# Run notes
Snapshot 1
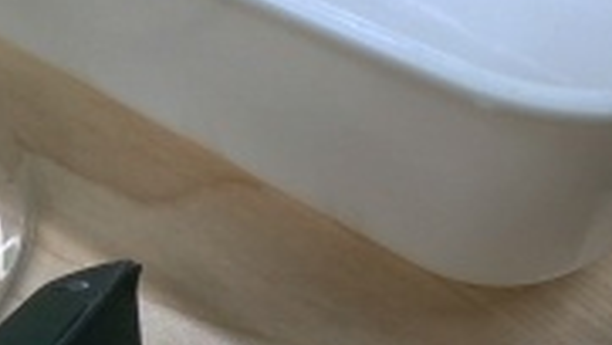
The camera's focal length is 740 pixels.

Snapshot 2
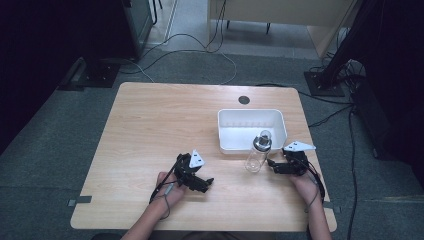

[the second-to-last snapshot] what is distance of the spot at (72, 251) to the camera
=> about 11.7 cm
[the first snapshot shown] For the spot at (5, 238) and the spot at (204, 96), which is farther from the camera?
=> the spot at (5, 238)
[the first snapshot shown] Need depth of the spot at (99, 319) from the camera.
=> about 7.6 cm
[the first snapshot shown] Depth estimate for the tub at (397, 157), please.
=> about 7.8 cm
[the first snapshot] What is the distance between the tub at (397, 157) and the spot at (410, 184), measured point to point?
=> about 0.5 cm
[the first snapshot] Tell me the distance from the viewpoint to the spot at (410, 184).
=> about 8.2 cm
